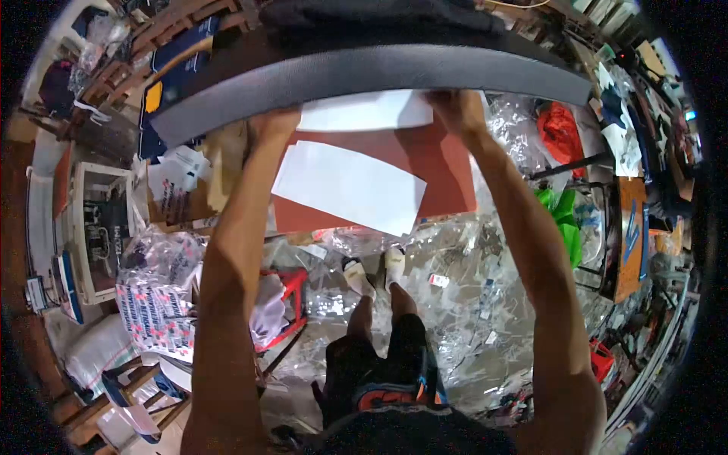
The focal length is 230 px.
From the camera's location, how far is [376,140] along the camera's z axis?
16.70 inches

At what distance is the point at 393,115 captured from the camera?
39.0cm

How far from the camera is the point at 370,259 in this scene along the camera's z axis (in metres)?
1.273

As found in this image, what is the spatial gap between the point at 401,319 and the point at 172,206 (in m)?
0.962

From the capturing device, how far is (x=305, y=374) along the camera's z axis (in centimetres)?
127.7

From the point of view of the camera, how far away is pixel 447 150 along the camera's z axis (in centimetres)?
40.9

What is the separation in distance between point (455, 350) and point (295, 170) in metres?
1.435

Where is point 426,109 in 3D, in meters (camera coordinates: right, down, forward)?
(0.135, -0.206, 0.381)

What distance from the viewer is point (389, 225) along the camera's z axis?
1.345 feet

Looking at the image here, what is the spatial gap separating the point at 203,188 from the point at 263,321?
557 millimetres

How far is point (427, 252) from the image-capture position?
3.986 ft

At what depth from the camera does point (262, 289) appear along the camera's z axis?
90.8 centimetres

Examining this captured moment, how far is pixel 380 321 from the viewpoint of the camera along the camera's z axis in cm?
122.4

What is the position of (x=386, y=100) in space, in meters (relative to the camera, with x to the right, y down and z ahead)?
(0.058, -0.215, 0.377)

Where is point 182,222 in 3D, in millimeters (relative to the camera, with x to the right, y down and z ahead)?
(-695, 7, 764)

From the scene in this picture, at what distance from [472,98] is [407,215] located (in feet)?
0.774
